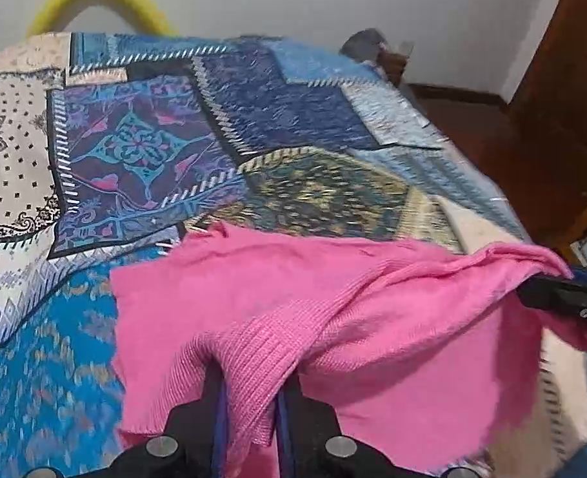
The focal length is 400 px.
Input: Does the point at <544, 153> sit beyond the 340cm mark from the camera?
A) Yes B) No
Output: B
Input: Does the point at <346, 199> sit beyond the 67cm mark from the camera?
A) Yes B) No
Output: B
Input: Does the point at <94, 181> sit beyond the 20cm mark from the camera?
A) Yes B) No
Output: A
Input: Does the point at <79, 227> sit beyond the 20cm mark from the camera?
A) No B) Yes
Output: B
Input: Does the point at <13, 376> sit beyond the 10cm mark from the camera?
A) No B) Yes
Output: B
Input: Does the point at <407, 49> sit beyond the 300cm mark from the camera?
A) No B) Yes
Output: A
